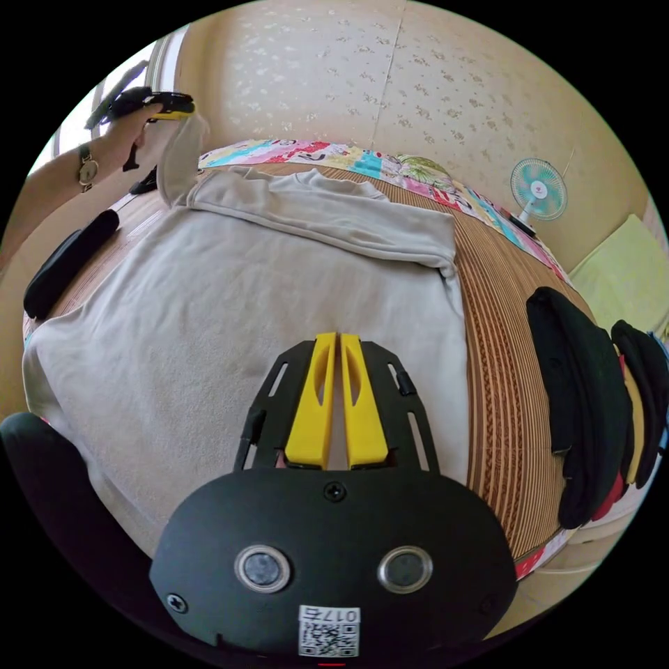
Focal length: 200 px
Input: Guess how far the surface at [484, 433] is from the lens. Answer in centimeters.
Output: About 15.0 centimeters.
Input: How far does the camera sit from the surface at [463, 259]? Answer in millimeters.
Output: About 318 millimeters.
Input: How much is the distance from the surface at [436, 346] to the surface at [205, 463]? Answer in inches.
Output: About 9.0 inches.
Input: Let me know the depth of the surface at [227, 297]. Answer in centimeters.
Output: About 17.4 centimeters.
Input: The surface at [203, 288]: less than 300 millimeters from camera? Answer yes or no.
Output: Yes.
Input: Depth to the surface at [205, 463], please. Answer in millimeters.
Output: About 101 millimeters.
